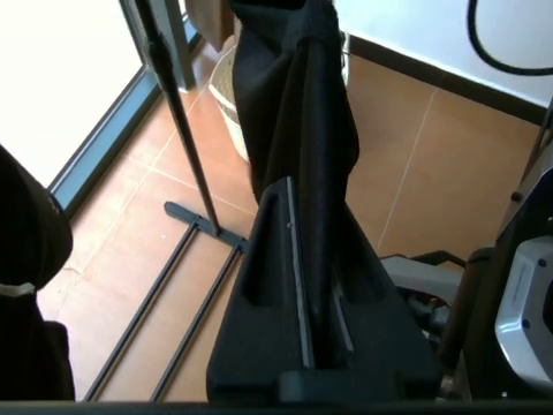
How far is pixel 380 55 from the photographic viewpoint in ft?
5.038

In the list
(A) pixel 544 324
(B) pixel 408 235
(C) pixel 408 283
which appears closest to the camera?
(A) pixel 544 324

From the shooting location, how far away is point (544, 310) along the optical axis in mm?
337

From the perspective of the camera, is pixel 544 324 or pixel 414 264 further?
pixel 414 264

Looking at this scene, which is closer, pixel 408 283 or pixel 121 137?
pixel 408 283

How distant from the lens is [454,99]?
1.519 m

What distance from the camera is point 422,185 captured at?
137.8 centimetres

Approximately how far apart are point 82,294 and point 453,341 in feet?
3.617

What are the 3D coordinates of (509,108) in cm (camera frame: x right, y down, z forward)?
(90.7, -38.4, 145.4)

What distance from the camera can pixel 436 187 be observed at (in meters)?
1.374

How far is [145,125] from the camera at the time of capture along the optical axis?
55.38 inches

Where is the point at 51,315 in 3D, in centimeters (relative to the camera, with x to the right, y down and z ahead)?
(-69.4, 33.2, 113.4)

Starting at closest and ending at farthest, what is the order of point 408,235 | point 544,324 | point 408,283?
point 544,324
point 408,283
point 408,235

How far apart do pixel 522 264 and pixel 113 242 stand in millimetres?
1168

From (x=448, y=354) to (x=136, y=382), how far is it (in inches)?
37.55

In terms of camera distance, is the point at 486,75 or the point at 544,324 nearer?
the point at 544,324

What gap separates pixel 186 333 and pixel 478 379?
3.100 feet

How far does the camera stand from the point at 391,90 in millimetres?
1531

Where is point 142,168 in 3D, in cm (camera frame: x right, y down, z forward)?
(-48.4, -13.9, 133.6)

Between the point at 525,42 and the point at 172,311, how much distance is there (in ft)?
4.686

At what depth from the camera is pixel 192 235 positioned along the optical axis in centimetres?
124.6

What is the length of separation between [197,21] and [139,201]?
2.303ft

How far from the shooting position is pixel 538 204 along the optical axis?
0.394 meters
